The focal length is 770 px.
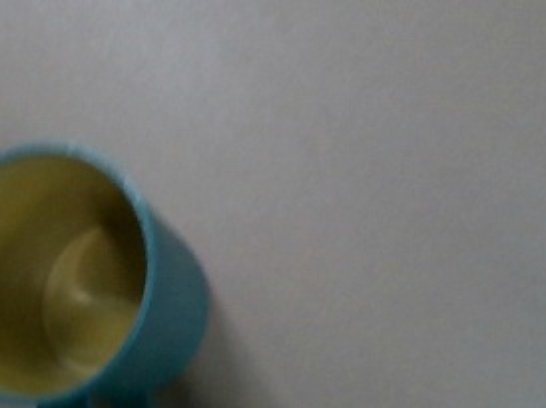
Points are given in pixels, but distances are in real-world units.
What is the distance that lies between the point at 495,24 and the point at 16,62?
219 millimetres

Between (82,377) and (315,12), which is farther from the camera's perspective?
(315,12)

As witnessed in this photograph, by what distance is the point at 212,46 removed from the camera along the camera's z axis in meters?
0.355

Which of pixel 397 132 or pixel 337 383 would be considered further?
pixel 397 132

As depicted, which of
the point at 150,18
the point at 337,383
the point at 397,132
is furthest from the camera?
the point at 150,18

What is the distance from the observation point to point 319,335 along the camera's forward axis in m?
0.318

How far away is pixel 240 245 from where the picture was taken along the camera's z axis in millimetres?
331

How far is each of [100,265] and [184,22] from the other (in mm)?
120

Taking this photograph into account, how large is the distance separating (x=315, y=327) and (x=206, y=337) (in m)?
0.045

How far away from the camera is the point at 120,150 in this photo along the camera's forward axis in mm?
348

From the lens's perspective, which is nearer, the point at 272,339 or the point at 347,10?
the point at 272,339

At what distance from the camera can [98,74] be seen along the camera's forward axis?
35.9 centimetres

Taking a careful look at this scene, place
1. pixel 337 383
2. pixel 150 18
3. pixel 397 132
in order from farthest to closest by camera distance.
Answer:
pixel 150 18
pixel 397 132
pixel 337 383

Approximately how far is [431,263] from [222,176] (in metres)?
0.092

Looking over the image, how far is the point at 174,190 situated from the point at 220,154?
0.026 m

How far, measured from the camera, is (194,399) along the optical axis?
0.318 meters

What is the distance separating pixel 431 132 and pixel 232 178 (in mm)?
84

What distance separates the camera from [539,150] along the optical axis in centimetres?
32.6

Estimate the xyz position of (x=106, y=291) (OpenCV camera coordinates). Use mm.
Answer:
(-72, 38, 331)

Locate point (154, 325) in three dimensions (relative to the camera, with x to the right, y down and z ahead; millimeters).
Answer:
(-39, 39, 250)

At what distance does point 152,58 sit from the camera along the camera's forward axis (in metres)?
0.357

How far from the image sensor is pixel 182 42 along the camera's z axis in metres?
0.357

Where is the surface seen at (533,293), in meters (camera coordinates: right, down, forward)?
(0.096, 0.033, 0.313)
